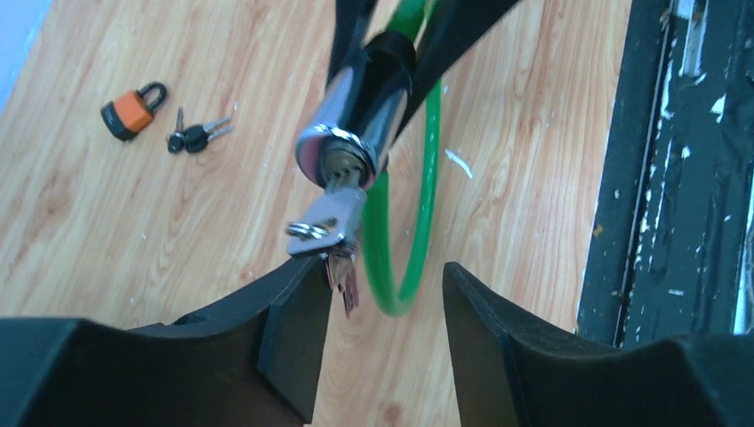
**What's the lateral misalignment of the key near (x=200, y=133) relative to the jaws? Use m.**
Left: 0.19 metres

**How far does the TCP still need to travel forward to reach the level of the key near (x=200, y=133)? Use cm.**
23 centimetres

